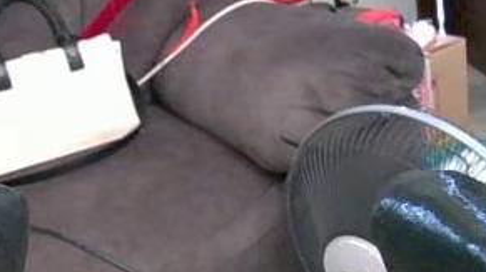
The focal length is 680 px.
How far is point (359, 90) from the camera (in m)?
0.91
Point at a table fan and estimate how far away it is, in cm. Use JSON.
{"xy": [363, 146], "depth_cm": 76.9}
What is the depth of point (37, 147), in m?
1.12
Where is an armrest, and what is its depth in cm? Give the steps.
Location: (274, 69)
Opposite edges: (201, 126), (372, 25)
Size in the image = √((372 − 201)² + (126 − 25)²) = 199 px
Physical size ≈ 30.3 cm
Depth = focal length × physical size / size in the image = 680 × 30.3 / 199 = 103.5 cm
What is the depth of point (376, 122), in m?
0.76
